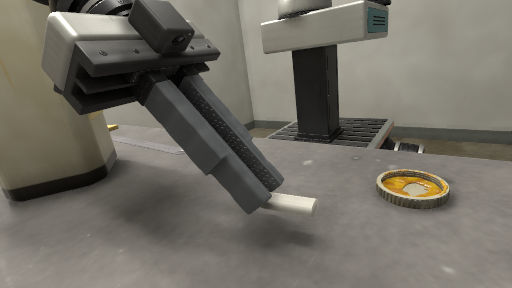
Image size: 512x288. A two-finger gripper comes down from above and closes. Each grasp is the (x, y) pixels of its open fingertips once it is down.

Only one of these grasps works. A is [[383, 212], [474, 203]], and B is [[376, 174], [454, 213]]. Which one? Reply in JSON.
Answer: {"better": "B", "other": "slips"}

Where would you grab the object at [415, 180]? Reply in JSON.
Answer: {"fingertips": [[365, 184], [464, 197]]}

